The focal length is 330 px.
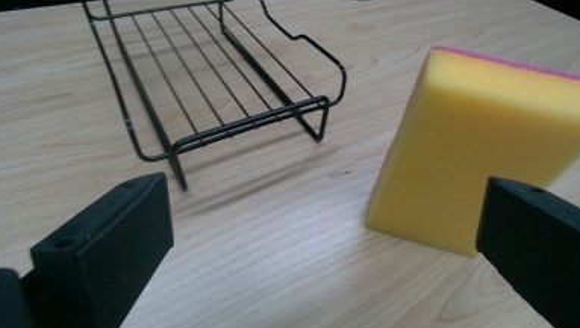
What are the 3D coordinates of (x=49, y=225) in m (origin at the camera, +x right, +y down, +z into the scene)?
(-0.142, 0.037, 0.191)

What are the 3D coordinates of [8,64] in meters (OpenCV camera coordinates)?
(-0.252, -0.090, 0.292)

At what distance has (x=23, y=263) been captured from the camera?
0.574 ft

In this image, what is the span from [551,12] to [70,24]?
62.9cm

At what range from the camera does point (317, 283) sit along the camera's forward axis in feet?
0.597

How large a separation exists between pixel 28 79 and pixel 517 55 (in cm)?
50.4

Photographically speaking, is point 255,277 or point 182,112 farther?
point 182,112

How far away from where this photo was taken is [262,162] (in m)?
0.239

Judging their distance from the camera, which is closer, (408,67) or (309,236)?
(309,236)

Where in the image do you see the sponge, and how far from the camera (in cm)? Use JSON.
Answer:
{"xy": [477, 145], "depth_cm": 14.3}

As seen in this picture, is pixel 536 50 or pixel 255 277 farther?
pixel 536 50

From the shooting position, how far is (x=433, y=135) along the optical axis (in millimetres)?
146

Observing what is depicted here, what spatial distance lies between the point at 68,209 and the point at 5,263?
40mm

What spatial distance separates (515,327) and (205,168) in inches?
8.17

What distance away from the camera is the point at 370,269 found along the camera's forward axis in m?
0.190

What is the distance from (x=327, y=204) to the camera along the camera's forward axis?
0.716 ft

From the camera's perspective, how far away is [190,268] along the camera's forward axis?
182 millimetres

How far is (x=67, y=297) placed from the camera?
57 millimetres
